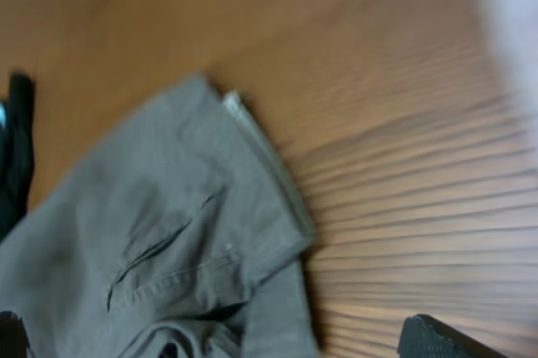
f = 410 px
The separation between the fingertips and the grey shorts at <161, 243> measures 23.5 centimeters.
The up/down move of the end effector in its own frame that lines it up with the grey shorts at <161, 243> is 10.6 centimeters down.
